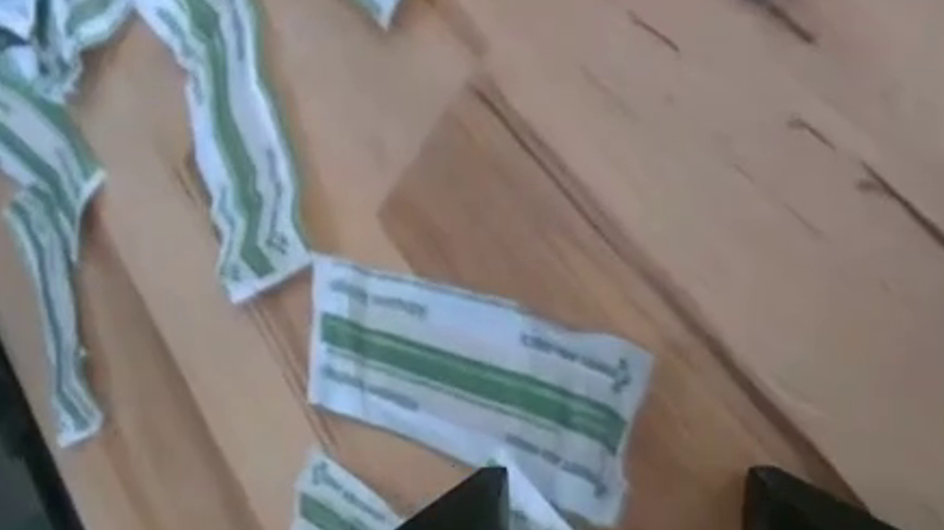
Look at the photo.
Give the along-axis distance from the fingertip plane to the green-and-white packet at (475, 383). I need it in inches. 1.3 inches.
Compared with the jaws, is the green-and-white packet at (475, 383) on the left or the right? Left.
